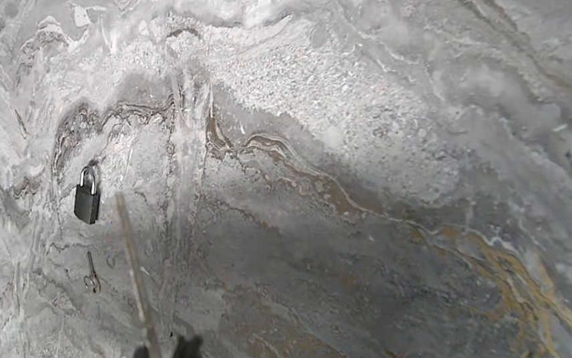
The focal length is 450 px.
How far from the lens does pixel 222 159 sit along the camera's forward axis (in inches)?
12.62

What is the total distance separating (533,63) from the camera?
217mm

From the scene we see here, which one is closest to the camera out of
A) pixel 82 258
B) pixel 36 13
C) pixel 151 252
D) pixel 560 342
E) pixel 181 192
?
pixel 560 342

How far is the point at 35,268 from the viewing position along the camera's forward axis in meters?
0.506

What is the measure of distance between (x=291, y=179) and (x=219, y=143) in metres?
0.062

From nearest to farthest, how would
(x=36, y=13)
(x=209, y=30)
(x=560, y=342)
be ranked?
(x=560, y=342), (x=209, y=30), (x=36, y=13)

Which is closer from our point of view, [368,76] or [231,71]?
[368,76]

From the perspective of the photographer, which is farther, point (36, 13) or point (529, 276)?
point (36, 13)

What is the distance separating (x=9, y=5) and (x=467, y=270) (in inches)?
22.89

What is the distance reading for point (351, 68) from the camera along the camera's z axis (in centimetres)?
26.1

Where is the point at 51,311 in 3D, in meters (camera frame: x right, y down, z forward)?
(-0.268, 0.145, 0.488)

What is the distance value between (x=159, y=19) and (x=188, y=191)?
0.443 feet

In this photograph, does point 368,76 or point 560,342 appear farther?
point 368,76

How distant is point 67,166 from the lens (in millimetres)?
449

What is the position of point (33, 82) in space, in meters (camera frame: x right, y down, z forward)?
(-0.308, -0.108, 0.486)

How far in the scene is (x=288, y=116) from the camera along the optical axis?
11.26 inches

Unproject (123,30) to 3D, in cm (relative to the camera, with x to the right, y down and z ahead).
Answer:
(-14.7, -12.6, 37.5)

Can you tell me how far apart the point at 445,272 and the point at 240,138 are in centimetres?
13.7

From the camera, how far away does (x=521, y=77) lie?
22.0 cm

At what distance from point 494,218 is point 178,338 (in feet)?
0.786

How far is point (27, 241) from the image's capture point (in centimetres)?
51.5

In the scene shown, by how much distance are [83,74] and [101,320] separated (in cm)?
23.0

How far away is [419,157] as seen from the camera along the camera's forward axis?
0.247 m
